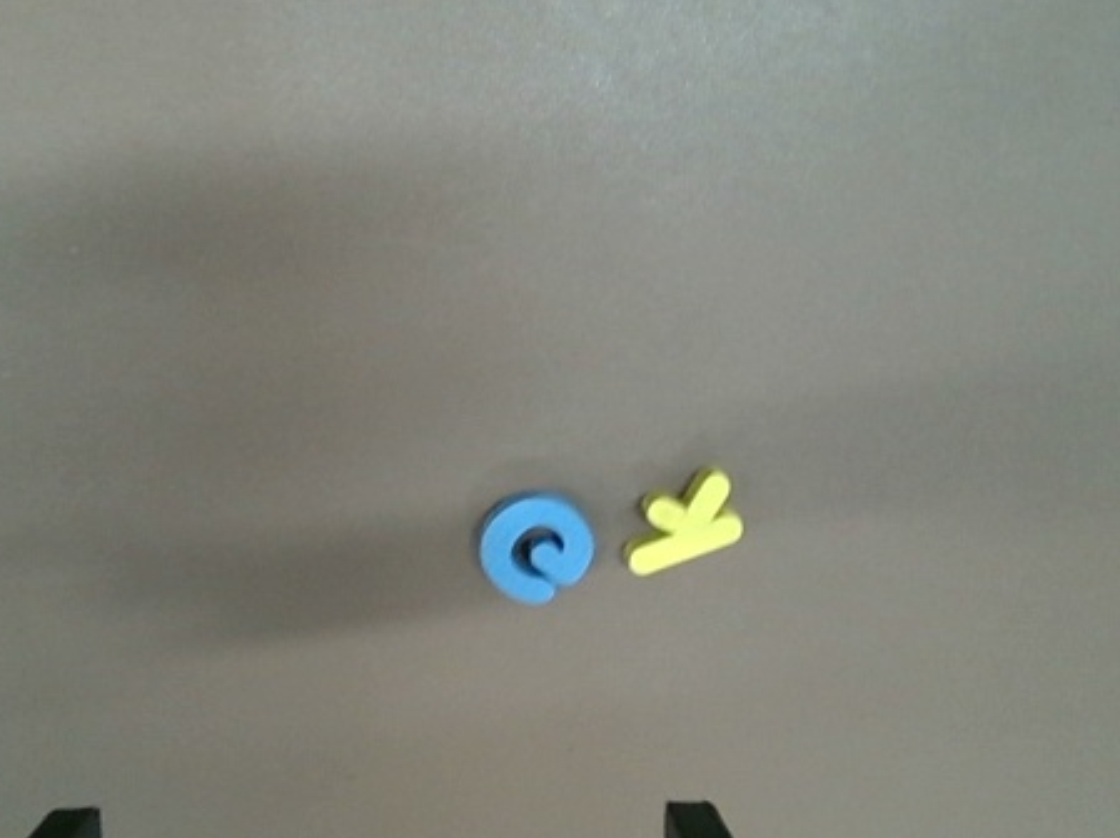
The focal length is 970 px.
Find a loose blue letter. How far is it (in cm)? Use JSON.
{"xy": [535, 547], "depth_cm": 27.6}
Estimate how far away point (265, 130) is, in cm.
24.4
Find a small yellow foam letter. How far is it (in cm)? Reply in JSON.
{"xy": [684, 524], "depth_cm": 27.4}
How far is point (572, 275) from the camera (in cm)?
25.7
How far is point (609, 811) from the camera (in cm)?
31.5
